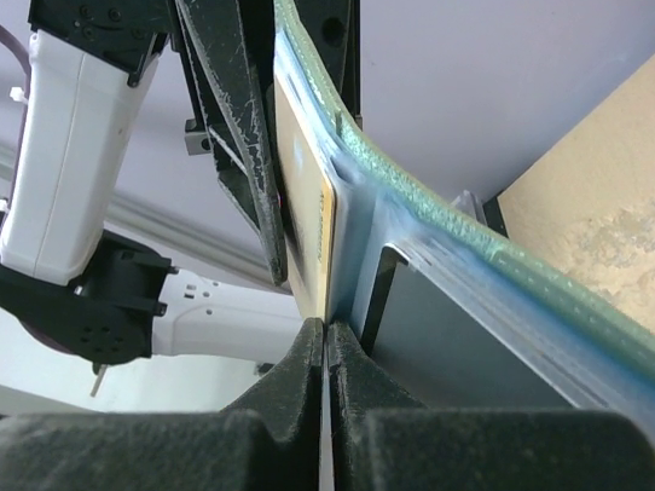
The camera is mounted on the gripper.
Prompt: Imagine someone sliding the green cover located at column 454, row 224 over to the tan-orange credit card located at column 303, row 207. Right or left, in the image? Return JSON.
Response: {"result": "left"}

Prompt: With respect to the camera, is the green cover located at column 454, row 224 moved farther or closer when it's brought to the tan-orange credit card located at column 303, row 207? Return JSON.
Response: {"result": "farther"}

